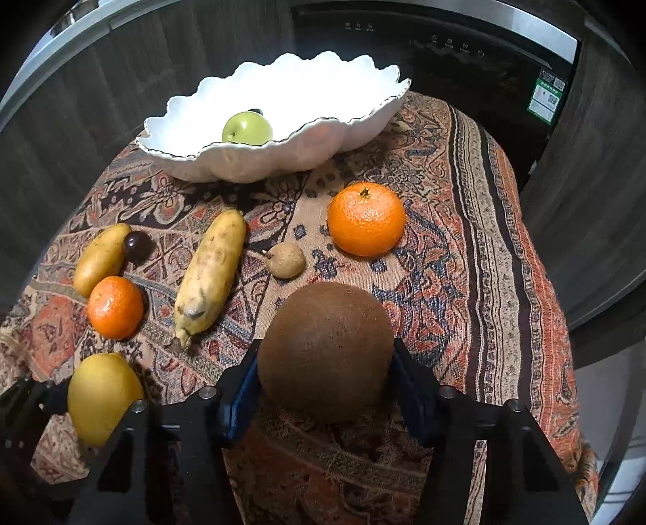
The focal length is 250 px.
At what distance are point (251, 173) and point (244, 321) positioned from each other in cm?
10.0

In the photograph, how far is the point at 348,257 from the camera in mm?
158

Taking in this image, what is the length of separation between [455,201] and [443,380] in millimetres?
140

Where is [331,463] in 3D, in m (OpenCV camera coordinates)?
(0.003, 0.092, 0.098)

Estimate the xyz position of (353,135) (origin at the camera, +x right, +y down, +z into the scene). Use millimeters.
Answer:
(20, -102, 158)

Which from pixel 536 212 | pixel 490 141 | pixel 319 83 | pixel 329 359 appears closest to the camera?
pixel 329 359

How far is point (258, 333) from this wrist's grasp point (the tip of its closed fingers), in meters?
0.040

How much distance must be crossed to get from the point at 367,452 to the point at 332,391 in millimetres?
52

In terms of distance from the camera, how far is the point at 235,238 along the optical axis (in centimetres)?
15.2

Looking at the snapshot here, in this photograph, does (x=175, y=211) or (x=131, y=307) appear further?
(x=175, y=211)

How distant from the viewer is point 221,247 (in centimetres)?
14.2

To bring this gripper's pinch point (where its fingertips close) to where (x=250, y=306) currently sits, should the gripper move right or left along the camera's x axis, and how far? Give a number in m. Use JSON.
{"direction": "left", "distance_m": 0.046}

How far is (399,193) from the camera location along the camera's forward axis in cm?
18.4

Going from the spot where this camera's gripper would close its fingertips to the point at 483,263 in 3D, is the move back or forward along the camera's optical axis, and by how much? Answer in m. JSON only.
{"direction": "forward", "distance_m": 0.019}

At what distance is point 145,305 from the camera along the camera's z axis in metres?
0.147

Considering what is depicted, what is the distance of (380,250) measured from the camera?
142mm

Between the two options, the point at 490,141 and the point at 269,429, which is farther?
the point at 490,141

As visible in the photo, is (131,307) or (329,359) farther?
(131,307)

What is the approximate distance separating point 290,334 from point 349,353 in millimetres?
23

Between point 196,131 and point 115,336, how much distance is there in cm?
24.9

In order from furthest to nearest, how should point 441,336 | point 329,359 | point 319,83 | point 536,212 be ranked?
point 536,212, point 319,83, point 441,336, point 329,359

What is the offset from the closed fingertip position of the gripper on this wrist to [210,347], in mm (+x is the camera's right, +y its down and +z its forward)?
(-69, 5, 3)

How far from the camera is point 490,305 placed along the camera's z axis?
134mm

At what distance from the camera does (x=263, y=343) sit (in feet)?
0.318

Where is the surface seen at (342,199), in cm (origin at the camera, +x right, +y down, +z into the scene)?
(1.0, -4.5, 14.0)

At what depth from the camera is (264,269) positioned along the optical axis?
0.158 metres

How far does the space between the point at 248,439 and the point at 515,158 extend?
51.0 cm
